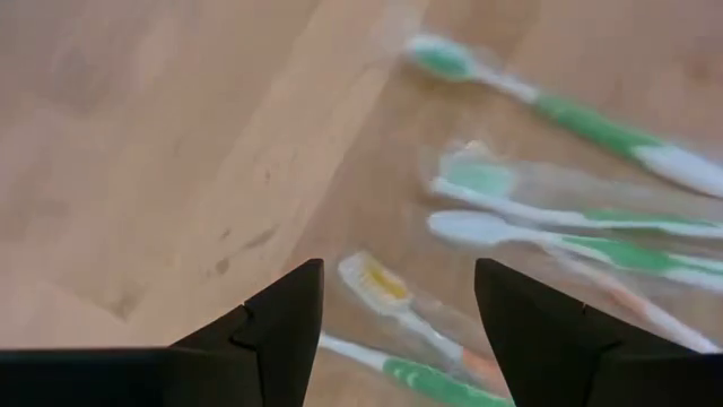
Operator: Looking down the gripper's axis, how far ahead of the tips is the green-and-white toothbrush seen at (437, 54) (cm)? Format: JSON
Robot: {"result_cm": 9.2}
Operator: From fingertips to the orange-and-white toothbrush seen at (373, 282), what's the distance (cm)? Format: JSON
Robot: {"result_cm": 5.4}
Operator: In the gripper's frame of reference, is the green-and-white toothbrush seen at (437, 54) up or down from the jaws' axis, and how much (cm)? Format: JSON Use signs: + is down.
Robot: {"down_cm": -6.4}
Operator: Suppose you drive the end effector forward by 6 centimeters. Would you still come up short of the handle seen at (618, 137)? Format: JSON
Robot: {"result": true}
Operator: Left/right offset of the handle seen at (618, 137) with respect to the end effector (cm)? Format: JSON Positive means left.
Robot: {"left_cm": -11.0}
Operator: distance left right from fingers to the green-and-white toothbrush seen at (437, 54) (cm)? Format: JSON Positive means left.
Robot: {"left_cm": -2.4}
